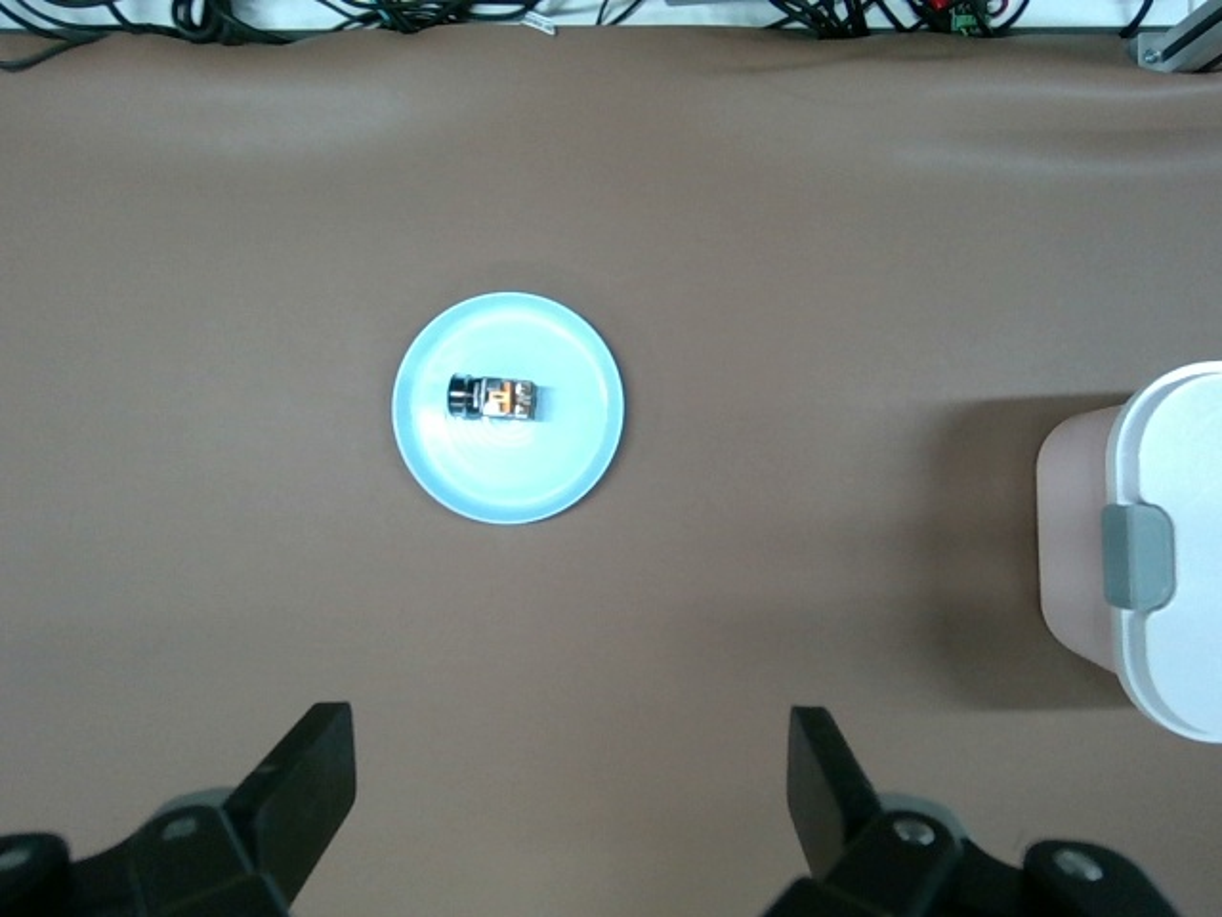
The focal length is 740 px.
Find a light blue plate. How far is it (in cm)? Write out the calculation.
Position in the image: (510, 484)
Opposite edges: (392, 408), (625, 408)
Span in pixels = 625 − 392 = 233 px
Real span ≈ 18.8 cm
Depth = focal length × real span ÷ span in pixels = 740 × 18.8 ÷ 233 = 59.7 cm
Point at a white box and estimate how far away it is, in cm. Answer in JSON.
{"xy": [1169, 480], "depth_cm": 45.1}
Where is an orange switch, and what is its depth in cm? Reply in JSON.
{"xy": [499, 400], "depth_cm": 57.4}
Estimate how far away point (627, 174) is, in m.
0.61
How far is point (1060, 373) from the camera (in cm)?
60.7
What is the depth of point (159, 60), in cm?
61.6
